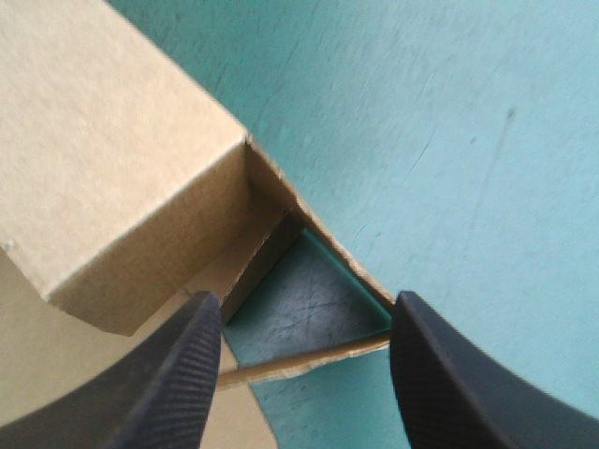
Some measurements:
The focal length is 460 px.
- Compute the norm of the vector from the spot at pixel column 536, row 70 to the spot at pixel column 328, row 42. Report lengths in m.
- 0.176 m
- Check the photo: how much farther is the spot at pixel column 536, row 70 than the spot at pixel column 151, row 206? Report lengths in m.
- 0.187 m
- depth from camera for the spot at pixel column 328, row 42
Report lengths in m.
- 0.415 m
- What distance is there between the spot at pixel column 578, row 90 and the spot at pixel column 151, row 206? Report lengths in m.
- 0.353 m
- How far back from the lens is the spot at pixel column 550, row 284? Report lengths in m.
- 0.345 m
